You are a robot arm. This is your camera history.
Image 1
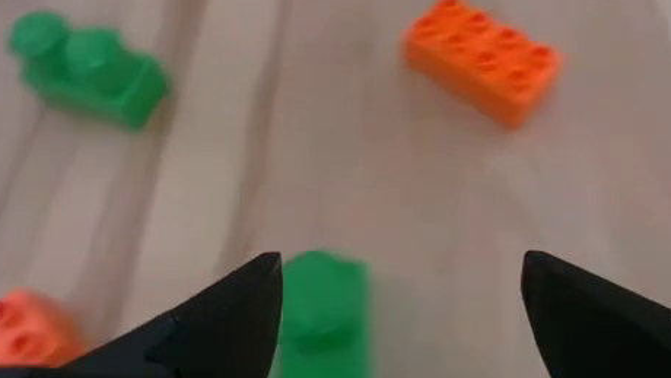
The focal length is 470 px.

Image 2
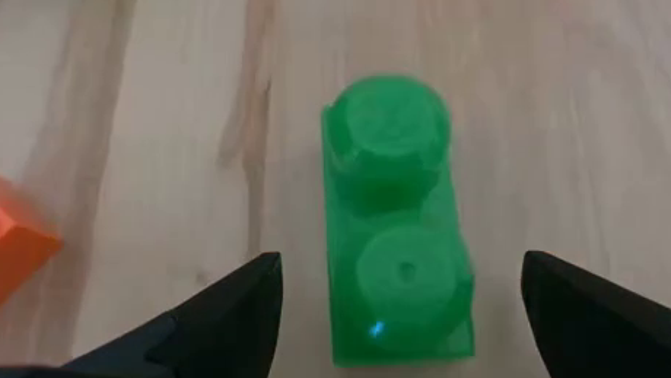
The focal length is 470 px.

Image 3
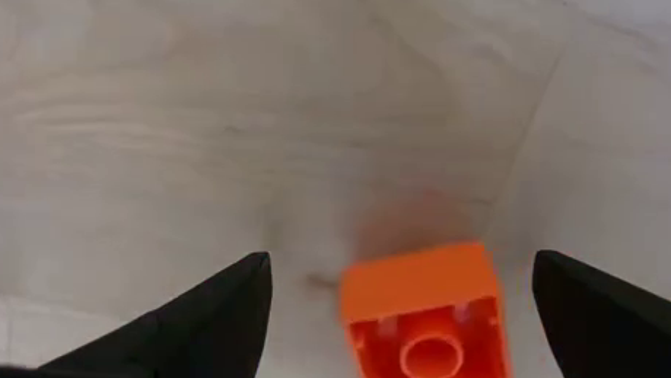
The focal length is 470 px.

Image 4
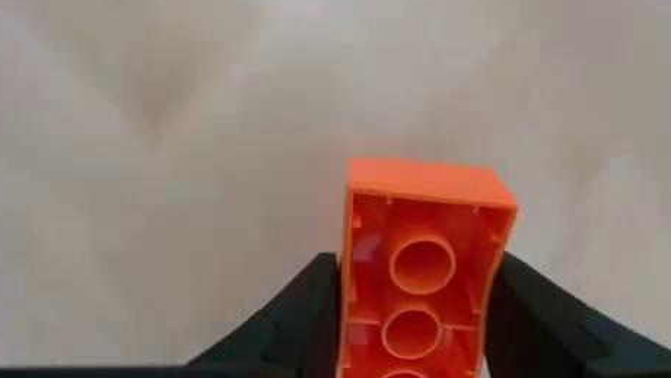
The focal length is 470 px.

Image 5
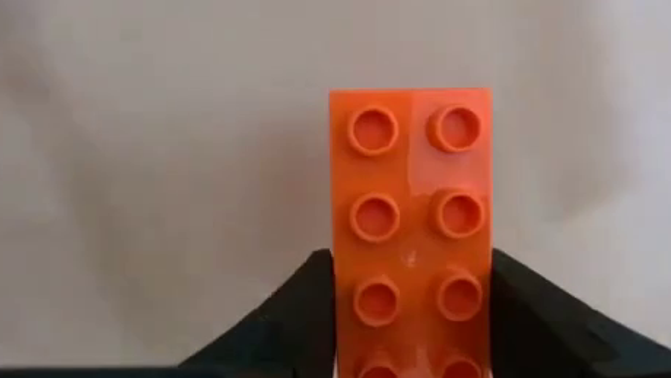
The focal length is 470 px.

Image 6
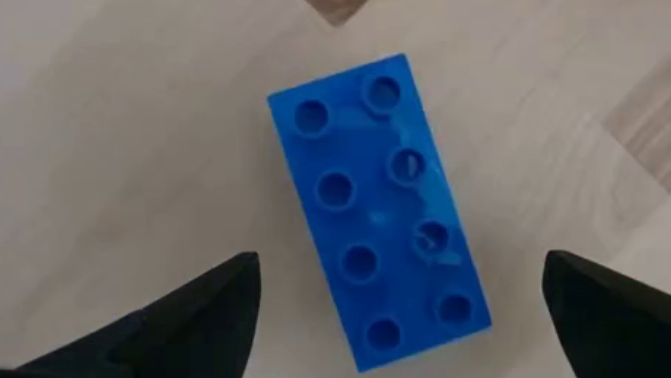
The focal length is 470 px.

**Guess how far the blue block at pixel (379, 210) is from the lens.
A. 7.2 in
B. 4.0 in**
B.

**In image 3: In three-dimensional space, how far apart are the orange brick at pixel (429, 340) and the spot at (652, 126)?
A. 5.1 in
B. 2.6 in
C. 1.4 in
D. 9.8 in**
B.

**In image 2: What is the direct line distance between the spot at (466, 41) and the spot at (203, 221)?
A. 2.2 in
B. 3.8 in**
B.

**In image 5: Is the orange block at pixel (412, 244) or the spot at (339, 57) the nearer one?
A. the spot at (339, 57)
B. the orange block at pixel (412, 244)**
B.

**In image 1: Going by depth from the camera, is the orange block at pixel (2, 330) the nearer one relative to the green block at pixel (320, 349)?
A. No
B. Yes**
A.

